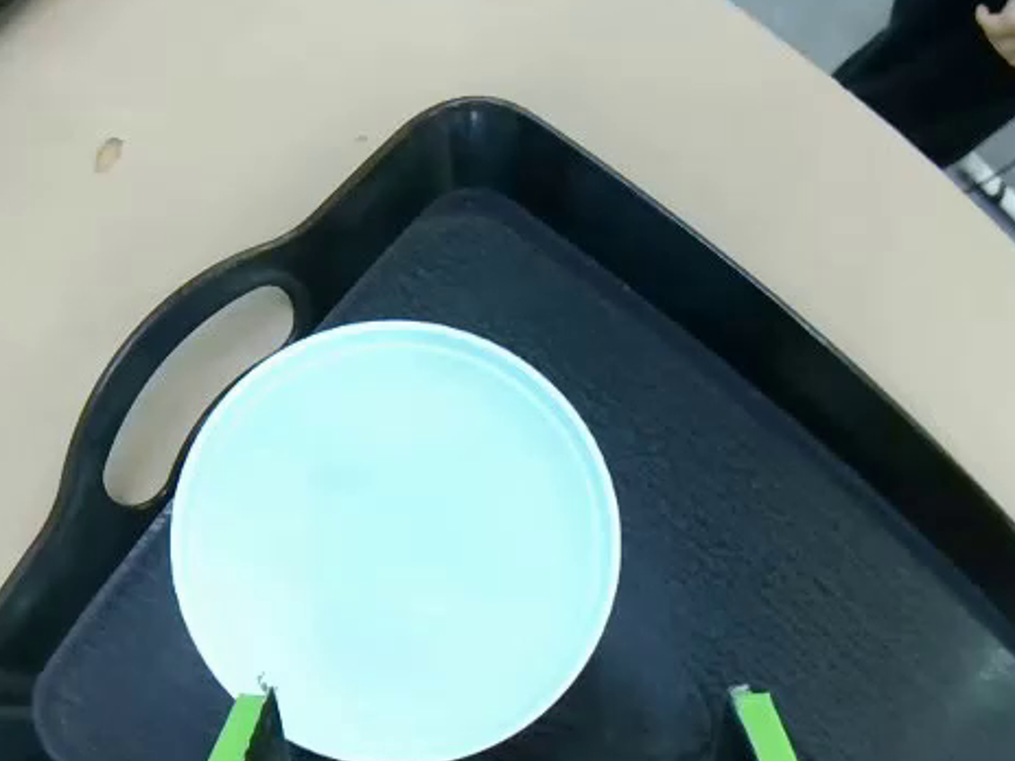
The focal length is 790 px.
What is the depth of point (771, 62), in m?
0.310
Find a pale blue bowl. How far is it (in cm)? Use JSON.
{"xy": [397, 536], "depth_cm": 19.2}
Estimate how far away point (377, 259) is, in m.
0.262
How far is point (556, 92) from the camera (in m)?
0.289
